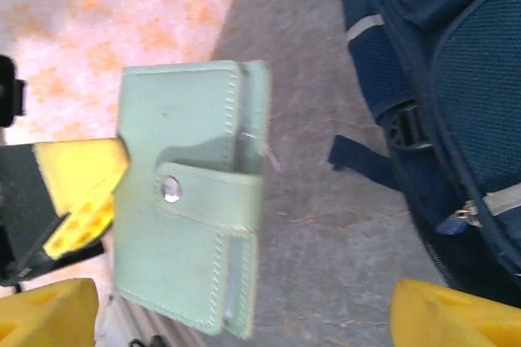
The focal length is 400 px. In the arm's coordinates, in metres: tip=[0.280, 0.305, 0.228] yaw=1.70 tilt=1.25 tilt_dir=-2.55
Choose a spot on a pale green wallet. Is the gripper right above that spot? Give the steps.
Pale green wallet: pixel (194, 121)
Going straight down, the gripper lands: right of the image
Offset right in the image: about -0.036 m
Offset up in the image: about 0.073 m
Image right, in the arm's axes = (cos(yaw), sin(yaw)) = (cos(1.70), sin(1.70)) = (-0.129, 0.992)
Image up, in the arm's axes = (-sin(yaw), cos(yaw)) = (-0.992, -0.129)
Move = offset right * image right + offset up * image up = -0.036 * (-0.129, 0.992) + 0.073 * (-0.992, -0.129) = (-0.068, -0.045) m
Target = tip + move = (0.280, 0.305) + (-0.068, -0.045) = (0.212, 0.260) m
Distance to move = sqrt((-0.068)^2 + (-0.045)^2) = 0.082 m
Lined up (within 0.02 m)? 0.082 >= 0.02, so no
